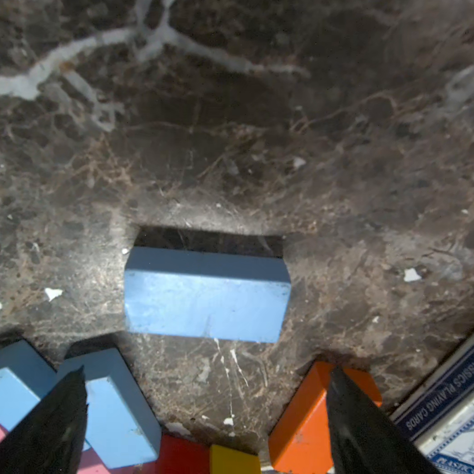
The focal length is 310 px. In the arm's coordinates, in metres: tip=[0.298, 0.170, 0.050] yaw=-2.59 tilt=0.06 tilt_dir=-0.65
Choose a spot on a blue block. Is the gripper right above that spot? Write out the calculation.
Blue block: at (203, 295)
Going straight down, the gripper lands at: (207, 324)
Offset right in the picture ≈ -0.001 m
Offset up in the picture ≈ 0.014 m
Picture right, in the arm's axes = (cos(yaw), sin(yaw)) = (cos(-2.59), sin(-2.59)) = (-0.852, -0.524)
Picture up, in the arm's axes = (-sin(yaw), cos(yaw)) = (0.524, -0.852)
Move = offset right × picture right + offset up × picture up = -0.001 × (-0.852, -0.524) + 0.014 × (0.524, -0.852) = (0.008, -0.011) m
Goal = tip + move = (0.298, 0.170) + (0.008, -0.011) = (0.306, 0.159) m
Length of the move = √(0.008² + (-0.011)²) = 0.014 m
Lined up (within 0.02 m)? 0.014 < 0.02, so yes
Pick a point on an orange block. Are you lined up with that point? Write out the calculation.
Orange block: at (300, 452)
Going straight down, the gripper lands at: (207, 324)
Offset right in the picture ≈ 0.047 m
Offset up in the picture ≈ -0.077 m
Picture right, in the arm's axes = (cos(yaw), sin(yaw)) = (cos(-2.59), sin(-2.59)) = (-0.852, -0.524)
Picture up, in the arm's axes = (-sin(yaw), cos(yaw)) = (0.524, -0.852)
Move = offset right × picture right + offset up × picture up = 0.047 × (-0.852, -0.524) + (-0.077) × (0.524, -0.852) = (-0.080, 0.041) m
Goal = tip + move = (0.298, 0.170) + (-0.080, 0.041) = (0.218, 0.211) m
Length of the move = √((-0.080)² + 0.041²) = 0.090 m
Lined up (within 0.02 m)? 0.090 ≥ 0.02, so no
